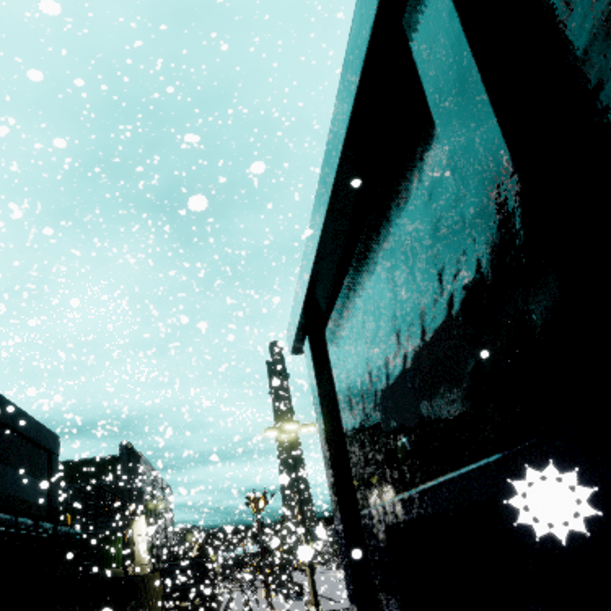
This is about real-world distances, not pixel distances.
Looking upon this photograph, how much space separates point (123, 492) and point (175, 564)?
25.4 ft

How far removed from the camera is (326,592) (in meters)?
56.7

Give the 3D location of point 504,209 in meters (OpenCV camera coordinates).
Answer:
(1.71, -0.80, 5.08)

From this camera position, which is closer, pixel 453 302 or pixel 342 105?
pixel 453 302

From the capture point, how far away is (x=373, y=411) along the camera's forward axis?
11.1 metres

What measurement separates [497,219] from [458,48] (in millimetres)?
1799

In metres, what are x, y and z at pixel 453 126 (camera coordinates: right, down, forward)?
(1.45, -1.77, 5.90)

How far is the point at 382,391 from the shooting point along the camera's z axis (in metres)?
10.4

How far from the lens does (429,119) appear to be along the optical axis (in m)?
7.65

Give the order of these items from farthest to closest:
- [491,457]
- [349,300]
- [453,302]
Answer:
[349,300] > [453,302] > [491,457]

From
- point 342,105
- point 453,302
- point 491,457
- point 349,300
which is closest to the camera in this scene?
point 491,457

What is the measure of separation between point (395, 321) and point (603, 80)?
525cm

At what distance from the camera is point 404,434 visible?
9.36 m

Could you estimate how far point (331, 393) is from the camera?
46.7 feet

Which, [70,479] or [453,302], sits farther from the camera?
[70,479]

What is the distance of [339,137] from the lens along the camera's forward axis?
8.74 meters

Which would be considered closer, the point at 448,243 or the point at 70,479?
the point at 448,243

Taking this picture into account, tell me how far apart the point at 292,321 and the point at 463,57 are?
32.9 ft

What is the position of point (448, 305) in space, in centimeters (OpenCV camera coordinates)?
(187, 4, 740)

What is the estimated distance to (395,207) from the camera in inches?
357

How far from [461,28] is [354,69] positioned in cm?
235

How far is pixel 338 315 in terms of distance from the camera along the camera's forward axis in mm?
13393

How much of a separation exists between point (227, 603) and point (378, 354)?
2229 inches
